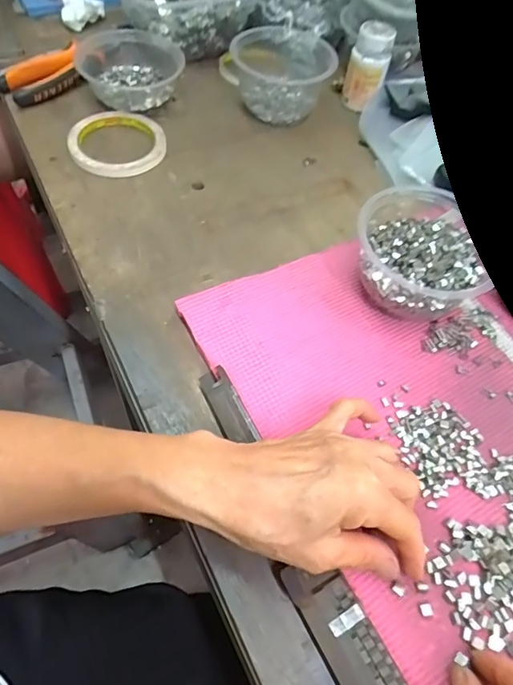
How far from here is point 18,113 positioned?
0.515m

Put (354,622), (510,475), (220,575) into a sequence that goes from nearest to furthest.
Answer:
(354,622)
(220,575)
(510,475)

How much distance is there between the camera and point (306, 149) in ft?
1.754

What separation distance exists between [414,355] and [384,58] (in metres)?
0.359

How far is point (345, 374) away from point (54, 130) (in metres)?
0.397

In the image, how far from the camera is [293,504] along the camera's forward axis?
24.2cm

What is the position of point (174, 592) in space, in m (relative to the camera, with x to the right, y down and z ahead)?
(-0.087, 0.264, 0.505)

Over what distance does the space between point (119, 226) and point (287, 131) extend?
234 mm

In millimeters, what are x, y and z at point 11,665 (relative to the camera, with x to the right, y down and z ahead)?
(-193, 254, 377)

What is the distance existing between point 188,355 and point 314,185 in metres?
0.243

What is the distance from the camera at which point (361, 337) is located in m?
0.391

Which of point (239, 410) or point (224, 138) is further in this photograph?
point (224, 138)

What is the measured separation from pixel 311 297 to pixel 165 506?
22.2cm

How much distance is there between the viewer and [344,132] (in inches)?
21.80

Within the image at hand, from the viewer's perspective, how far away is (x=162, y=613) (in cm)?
47.1

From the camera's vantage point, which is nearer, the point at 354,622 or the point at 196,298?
the point at 354,622

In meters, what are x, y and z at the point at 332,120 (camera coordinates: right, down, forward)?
(0.089, -0.260, 0.562)

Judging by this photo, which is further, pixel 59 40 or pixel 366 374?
pixel 59 40

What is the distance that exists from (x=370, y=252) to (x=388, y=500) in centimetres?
21.6

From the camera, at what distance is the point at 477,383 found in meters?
0.375

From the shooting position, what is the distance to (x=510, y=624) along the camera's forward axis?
0.929ft

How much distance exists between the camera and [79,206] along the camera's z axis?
1.498 ft

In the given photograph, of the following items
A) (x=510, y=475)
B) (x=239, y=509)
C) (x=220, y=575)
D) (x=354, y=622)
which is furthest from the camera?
(x=510, y=475)
